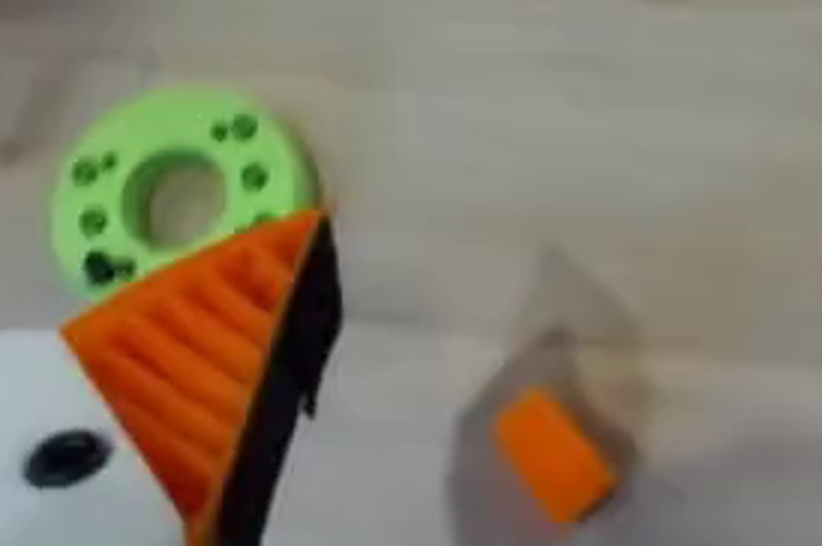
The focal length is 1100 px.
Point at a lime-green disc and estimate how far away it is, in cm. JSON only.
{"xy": [187, 124], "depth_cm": 39.0}
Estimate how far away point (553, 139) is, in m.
0.405
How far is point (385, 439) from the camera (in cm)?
37.6
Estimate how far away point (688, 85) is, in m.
0.410
